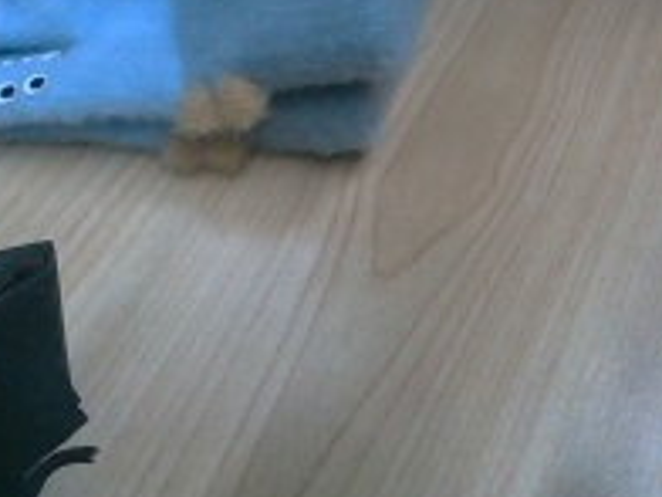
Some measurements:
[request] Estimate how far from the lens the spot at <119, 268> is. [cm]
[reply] 14.5 centimeters
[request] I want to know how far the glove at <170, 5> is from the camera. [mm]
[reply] 158 millimeters
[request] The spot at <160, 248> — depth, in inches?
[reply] 5.8 inches
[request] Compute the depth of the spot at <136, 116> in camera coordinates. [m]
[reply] 0.153 meters
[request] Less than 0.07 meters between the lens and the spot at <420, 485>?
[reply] no
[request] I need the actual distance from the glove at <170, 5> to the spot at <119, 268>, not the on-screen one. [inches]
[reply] 2.3 inches
